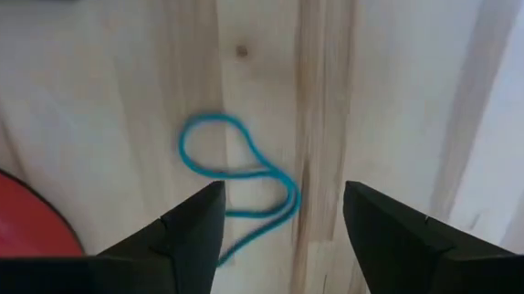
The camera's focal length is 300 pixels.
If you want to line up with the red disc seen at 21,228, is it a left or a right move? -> Left, no doubt.
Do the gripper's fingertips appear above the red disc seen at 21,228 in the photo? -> Yes.
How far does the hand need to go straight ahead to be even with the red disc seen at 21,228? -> Roughly 12mm.
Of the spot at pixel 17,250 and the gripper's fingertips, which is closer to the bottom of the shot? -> The spot at pixel 17,250 is closer to the bottom edge than the gripper's fingertips.
